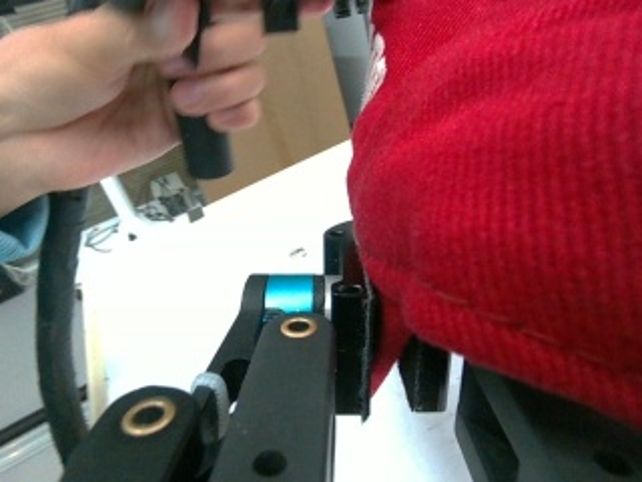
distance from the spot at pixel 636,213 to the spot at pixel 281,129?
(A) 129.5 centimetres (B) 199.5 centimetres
(B)
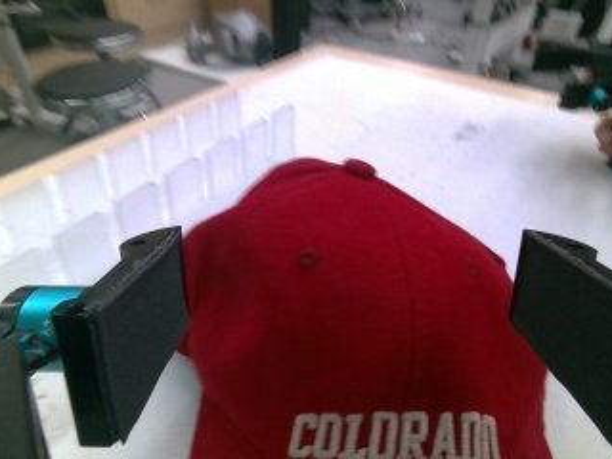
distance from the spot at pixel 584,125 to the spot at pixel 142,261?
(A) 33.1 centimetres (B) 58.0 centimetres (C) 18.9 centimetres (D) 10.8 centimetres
(B)
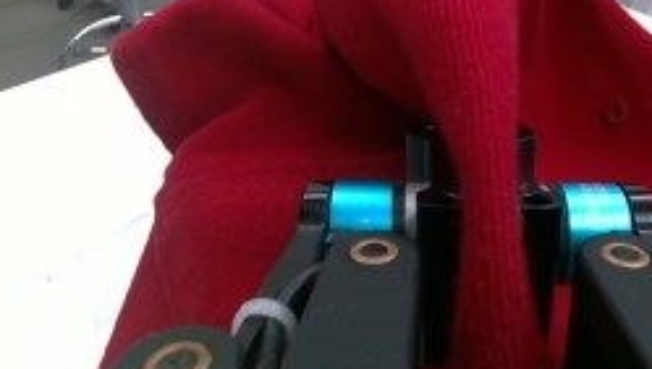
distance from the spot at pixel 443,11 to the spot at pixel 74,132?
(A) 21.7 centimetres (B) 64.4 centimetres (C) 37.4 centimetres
(C)
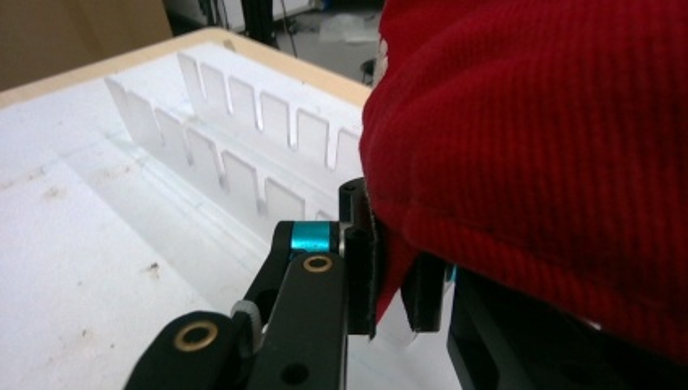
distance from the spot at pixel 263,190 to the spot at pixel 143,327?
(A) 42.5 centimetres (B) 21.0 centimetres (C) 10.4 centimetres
(C)
